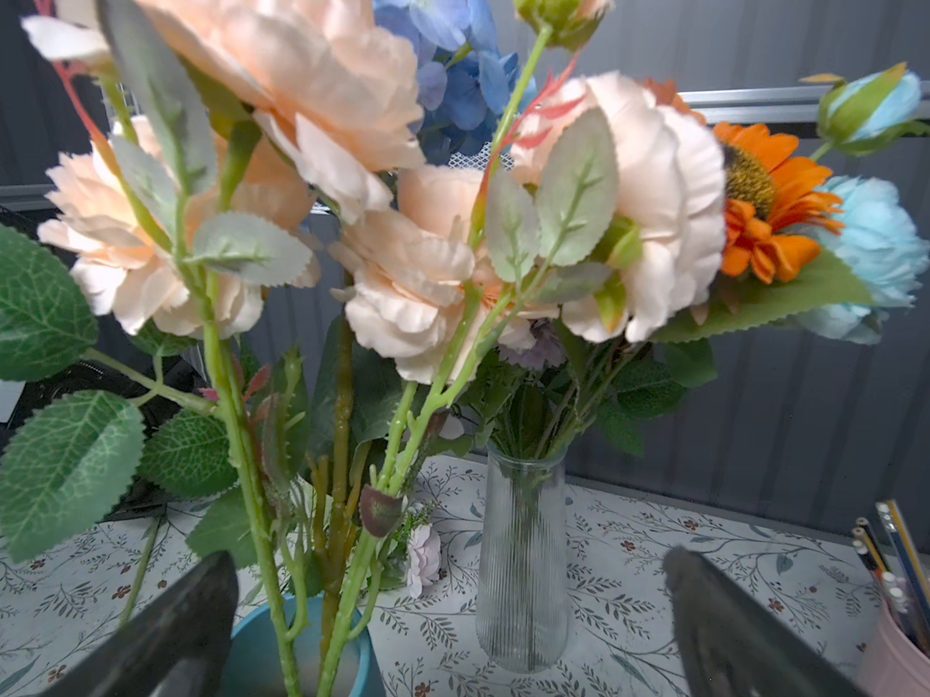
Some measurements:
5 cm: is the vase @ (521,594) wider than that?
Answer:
Yep
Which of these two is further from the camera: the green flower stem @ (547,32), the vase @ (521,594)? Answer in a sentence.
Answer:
Comparing how far the green flower stem @ (547,32) and the vase @ (521,594) are from the camera, the farther is the vase.
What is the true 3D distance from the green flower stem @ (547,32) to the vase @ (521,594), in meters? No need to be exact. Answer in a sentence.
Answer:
Going straight from the green flower stem @ (547,32) to the vase @ (521,594) covers 0.38 m.
